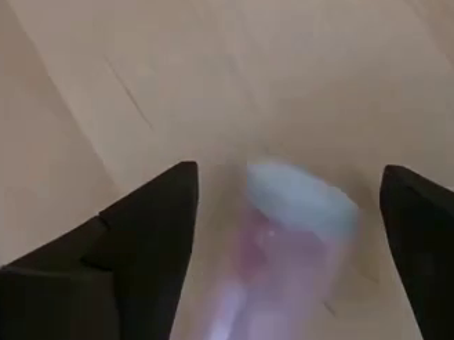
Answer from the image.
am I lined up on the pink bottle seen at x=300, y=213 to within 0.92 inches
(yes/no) yes
